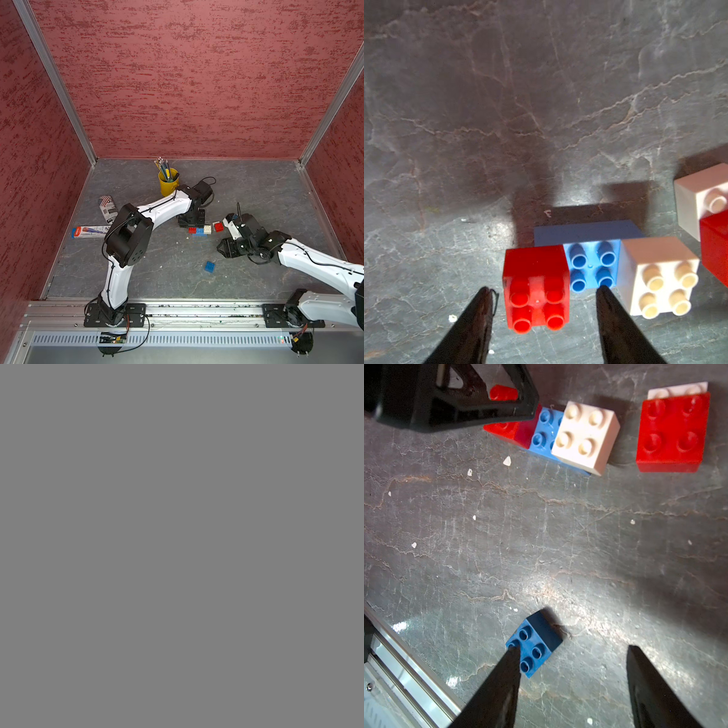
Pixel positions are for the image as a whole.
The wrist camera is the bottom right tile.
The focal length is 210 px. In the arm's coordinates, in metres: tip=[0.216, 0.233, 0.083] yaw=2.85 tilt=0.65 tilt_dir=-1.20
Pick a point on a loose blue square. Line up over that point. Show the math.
Loose blue square: at (534, 642)
Where the gripper would land: (612, 615)
Error right in the image ≈ -0.057 m
Error up in the image ≈ -0.022 m
Image right, in the arm's axes = (cos(yaw), sin(yaw)) = (cos(2.85), sin(2.85)) = (-0.958, 0.287)
Image up, in the arm's axes = (-sin(yaw), cos(yaw)) = (-0.287, -0.958)
Move = error right * image right + error up * image up = -0.057 * (-0.958, 0.287) + (-0.022) * (-0.287, -0.958) = (0.061, 0.005) m
Target = tip + move = (0.216, 0.233) + (0.061, 0.005) = (0.277, 0.238) m
Distance to move = sqrt(0.061^2 + 0.005^2) = 0.061 m
Lined up to begin with (within 0.02 m)? 0.061 >= 0.02, so no
